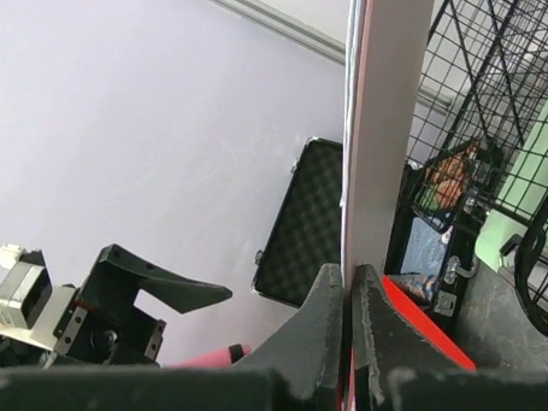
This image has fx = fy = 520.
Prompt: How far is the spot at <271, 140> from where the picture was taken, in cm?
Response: 96 centimetres

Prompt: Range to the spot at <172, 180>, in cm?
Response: 94 centimetres

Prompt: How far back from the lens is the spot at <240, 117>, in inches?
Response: 38 inches

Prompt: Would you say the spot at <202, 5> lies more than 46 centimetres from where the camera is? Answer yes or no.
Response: yes

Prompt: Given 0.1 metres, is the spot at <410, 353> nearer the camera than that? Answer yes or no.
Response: yes

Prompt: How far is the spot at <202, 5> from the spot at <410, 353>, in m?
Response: 0.97 metres

